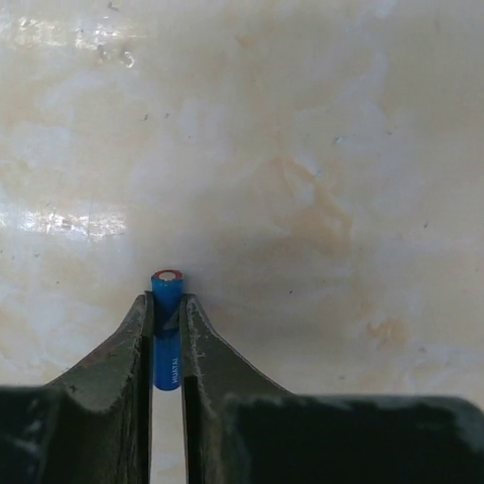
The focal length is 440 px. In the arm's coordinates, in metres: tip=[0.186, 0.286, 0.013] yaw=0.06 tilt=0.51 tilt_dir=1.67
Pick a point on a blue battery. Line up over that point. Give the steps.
Blue battery: at (166, 281)
Spot straight below the gripper: (169, 300)
Error right in the picture ≈ 0.000 m
Error up in the picture ≈ 0.010 m
Picture right, in the arm's axes = (cos(yaw), sin(yaw)) = (cos(0.06), sin(0.06)) = (0.998, 0.060)
Picture up, in the arm's axes = (-sin(yaw), cos(yaw)) = (-0.060, 0.998)
Move = error right × picture right + error up × picture up = 0.000 × (0.998, 0.060) + 0.010 × (-0.060, 0.998) = (-0.001, 0.010) m
Target = tip + move = (0.186, 0.286) + (-0.001, 0.010) = (0.185, 0.296) m
Length of the move = √((-0.001)² + 0.010²) = 0.010 m
Lined up already (within 0.02 m)? 0.010 < 0.02, so yes
